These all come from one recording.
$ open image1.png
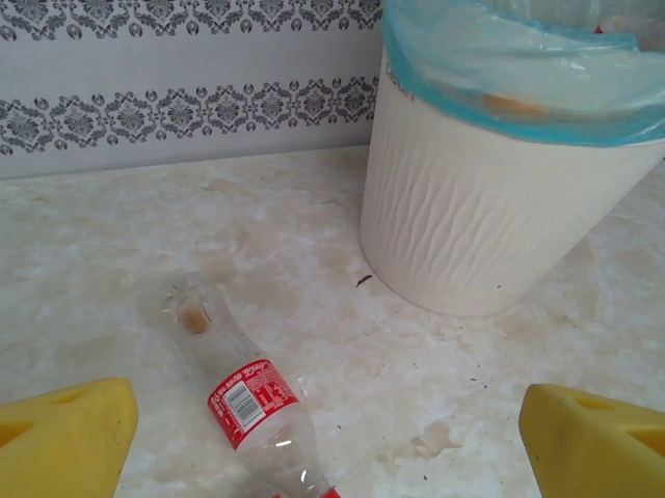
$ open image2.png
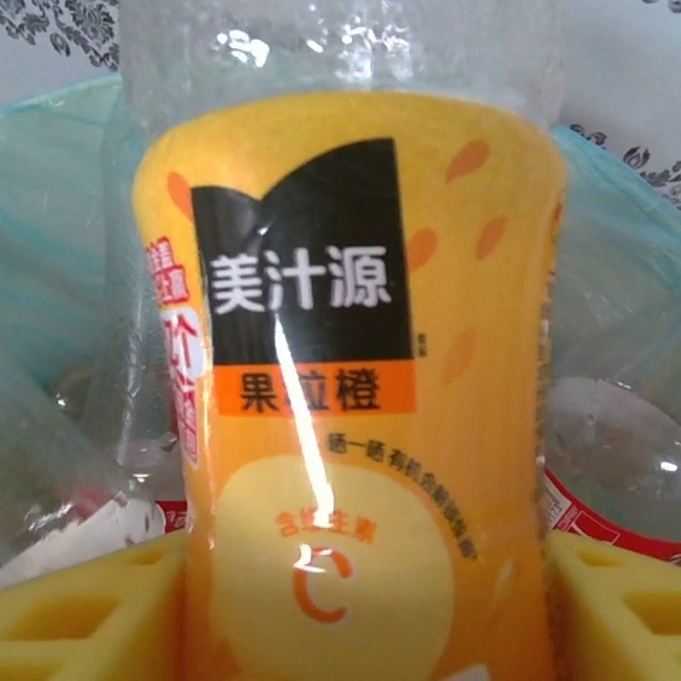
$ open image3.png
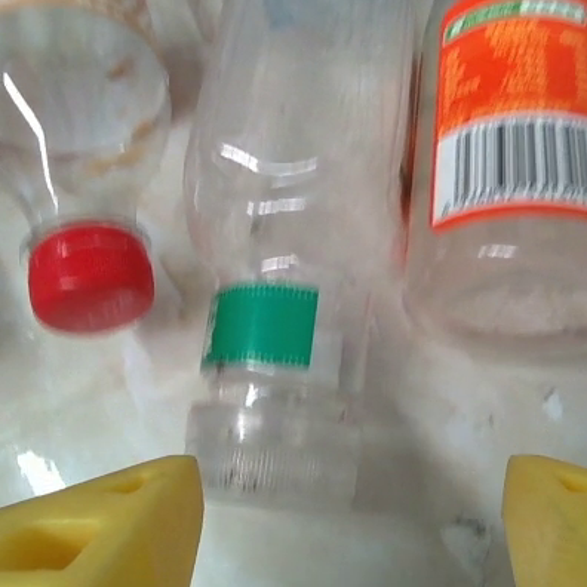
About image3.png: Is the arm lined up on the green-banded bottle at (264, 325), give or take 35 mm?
Yep
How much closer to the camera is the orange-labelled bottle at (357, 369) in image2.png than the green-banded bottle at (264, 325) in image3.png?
66 mm
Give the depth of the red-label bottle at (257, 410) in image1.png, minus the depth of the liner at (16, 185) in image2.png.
142 mm
